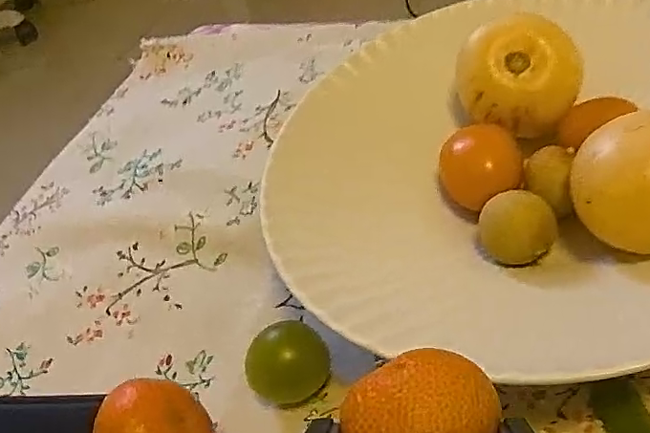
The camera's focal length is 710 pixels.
Depth of the smaller orange fruit at [149, 414] from the viewer?
A. 10.1 cm
B. 33.1 cm
C. 5.5 cm
D. 18.3 cm
D

Give me the width of the lighter green fruit at [516, 228], please.
A. 4.6 cm
B. 2.7 cm
B

